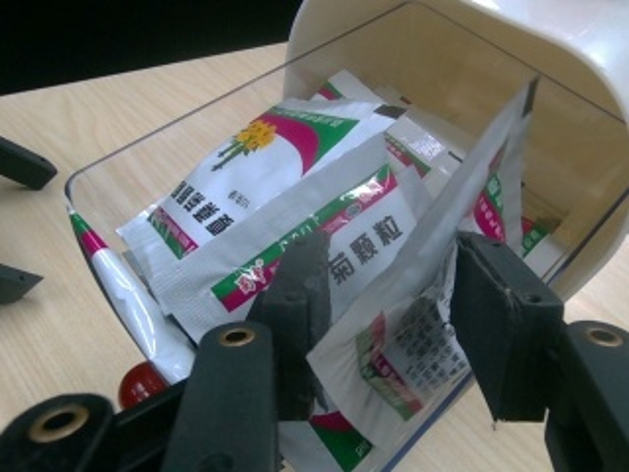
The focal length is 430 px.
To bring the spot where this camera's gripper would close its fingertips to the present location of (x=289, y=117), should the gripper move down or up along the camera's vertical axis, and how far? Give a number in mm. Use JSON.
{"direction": "up", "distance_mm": 47}

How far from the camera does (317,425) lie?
109 mm

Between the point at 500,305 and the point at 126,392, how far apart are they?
0.090 metres

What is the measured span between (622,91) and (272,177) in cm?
9.1

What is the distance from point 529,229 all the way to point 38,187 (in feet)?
1.029

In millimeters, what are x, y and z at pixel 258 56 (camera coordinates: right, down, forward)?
(-62, -203, 490)

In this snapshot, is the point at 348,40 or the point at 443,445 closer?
the point at 348,40

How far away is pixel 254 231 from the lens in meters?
0.105

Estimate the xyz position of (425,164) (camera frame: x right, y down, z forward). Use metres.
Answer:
(0.044, -0.028, 0.164)

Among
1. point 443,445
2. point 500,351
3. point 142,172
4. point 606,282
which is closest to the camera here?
point 500,351

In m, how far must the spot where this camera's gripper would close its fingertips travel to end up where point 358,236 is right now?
0.010

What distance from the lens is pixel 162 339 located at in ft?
0.323

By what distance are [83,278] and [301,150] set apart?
8.15 inches

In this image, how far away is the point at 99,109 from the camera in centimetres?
38.2

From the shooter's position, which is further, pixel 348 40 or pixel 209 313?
pixel 348 40

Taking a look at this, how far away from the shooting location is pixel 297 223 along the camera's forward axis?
0.109 metres

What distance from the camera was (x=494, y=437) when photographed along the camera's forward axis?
243 mm

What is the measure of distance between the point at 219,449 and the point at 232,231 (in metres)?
0.061

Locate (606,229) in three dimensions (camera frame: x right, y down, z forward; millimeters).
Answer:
(81, -2, 111)

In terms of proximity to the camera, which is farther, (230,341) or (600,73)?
(600,73)

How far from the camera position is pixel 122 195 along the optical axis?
0.144m

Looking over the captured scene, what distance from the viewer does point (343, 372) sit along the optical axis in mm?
80

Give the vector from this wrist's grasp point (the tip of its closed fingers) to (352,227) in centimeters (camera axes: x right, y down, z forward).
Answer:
(-0.9, -0.9, 0.4)

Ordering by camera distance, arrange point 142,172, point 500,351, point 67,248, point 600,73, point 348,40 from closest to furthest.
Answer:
point 500,351 → point 600,73 → point 142,172 → point 348,40 → point 67,248

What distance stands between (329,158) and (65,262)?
22.8cm

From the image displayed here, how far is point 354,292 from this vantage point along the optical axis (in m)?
0.115

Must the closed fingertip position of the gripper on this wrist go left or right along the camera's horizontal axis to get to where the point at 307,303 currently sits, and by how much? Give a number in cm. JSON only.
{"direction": "left", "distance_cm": 2.0}
